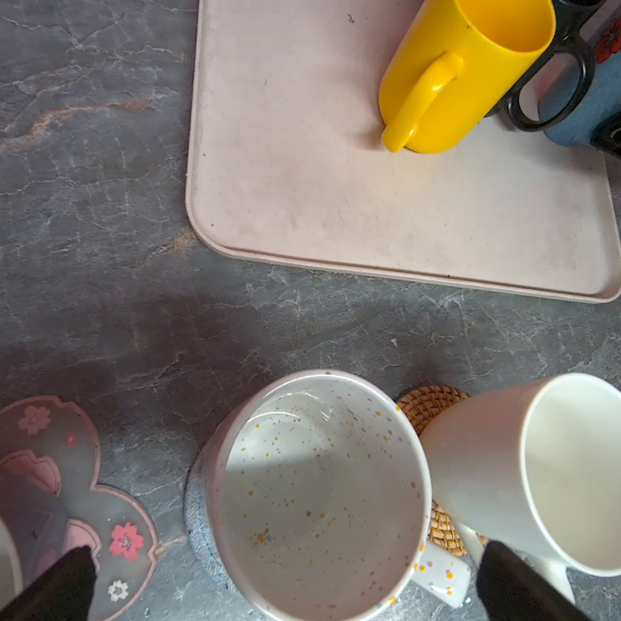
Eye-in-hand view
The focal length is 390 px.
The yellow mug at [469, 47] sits 237 millimetres from the camera.
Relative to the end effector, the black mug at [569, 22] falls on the right.
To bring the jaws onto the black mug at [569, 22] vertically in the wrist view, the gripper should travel 154 millimetres up.
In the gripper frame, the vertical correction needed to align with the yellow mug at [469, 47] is 132 millimetres up.
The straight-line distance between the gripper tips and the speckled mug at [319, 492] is 144 millimetres.
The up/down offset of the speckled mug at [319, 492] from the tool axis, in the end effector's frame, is 91 millimetres down.
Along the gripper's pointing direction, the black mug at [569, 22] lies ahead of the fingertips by 276 millimetres.
